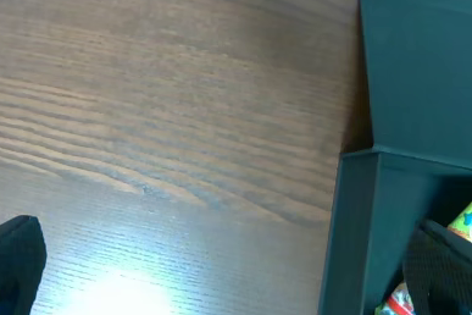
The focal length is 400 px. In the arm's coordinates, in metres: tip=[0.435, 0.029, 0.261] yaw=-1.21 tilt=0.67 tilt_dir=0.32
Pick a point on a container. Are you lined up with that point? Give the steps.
Container: at (462, 62)
Where the gripper would land if lowered vertically: (207, 199)
Gap right in the image ≈ 0.232 m
Gap up in the image ≈ 0.125 m
Image right, in the arm's axes = (cos(yaw), sin(yaw)) = (cos(-1.21), sin(-1.21)) = (0.353, -0.936)
Image up, in the arm's axes = (-sin(yaw), cos(yaw)) = (0.936, 0.353)
Move = gap right * image right + gap up * image up = 0.232 * (0.353, -0.936) + 0.125 * (0.936, 0.353) = (0.199, -0.173) m
Goal = tip + move = (0.435, 0.029) + (0.199, -0.173) = (0.634, -0.144) m
Distance to move = sqrt(0.199^2 + (-0.173)^2) = 0.264 m
Lined up (within 0.02 m)? 0.264 >= 0.02, so no
